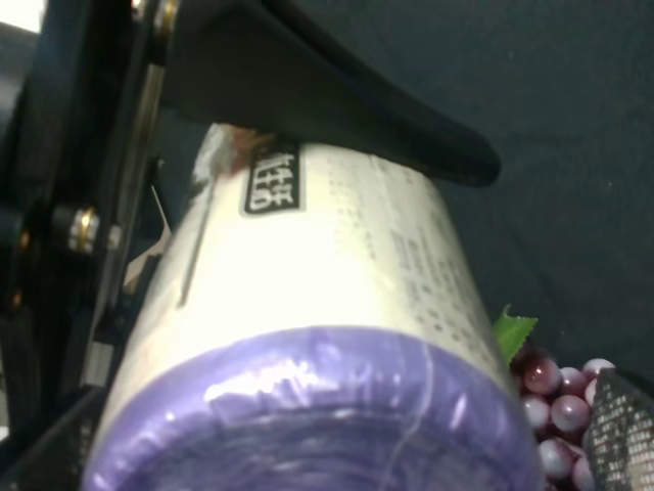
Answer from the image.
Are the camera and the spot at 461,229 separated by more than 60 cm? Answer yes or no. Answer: No.
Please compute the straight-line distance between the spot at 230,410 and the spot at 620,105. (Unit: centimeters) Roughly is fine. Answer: About 36 cm, straight-line.
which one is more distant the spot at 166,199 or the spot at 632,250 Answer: The spot at 166,199 is further.
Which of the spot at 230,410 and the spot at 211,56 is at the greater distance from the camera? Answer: The more distant is the spot at 211,56.
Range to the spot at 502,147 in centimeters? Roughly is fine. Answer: About 40 cm from the camera.
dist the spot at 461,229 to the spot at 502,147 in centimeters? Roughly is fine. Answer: About 6 cm, straight-line.
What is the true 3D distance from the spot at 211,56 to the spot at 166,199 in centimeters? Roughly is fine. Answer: Estimated: 39 cm.
